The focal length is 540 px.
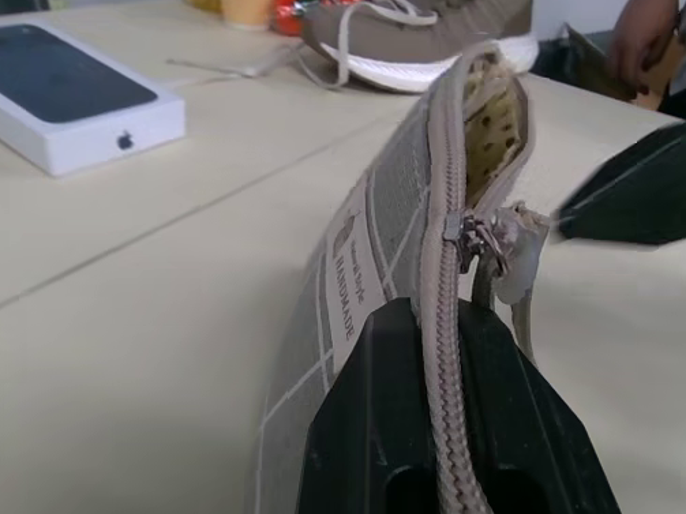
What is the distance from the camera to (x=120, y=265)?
265mm

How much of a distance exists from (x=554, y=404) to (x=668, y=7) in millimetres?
934

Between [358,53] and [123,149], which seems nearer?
[123,149]

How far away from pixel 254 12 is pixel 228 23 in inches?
1.41

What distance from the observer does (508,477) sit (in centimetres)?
5.6

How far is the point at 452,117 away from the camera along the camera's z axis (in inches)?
4.41

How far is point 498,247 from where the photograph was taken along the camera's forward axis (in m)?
0.09

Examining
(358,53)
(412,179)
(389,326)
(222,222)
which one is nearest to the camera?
(389,326)

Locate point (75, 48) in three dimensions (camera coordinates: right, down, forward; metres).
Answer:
(-0.187, -0.146, 0.389)

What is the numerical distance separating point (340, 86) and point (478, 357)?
458 mm

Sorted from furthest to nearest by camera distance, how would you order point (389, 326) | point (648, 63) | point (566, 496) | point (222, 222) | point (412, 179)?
point (648, 63), point (222, 222), point (412, 179), point (389, 326), point (566, 496)

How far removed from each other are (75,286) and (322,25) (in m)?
0.30

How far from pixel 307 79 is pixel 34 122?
25.1cm

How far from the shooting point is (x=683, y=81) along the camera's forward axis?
80.1 centimetres

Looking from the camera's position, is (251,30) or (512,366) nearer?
(512,366)

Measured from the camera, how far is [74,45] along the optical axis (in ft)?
1.30

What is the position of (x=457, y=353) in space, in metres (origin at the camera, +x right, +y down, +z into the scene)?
(0.015, 0.013, 0.069)

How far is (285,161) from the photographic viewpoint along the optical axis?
36.9 cm

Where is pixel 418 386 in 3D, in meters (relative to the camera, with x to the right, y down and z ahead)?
(0.009, 0.016, 0.065)

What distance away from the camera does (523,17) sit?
0.52m

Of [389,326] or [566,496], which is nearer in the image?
[566,496]

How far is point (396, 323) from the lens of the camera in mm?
75

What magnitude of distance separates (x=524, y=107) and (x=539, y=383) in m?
0.07
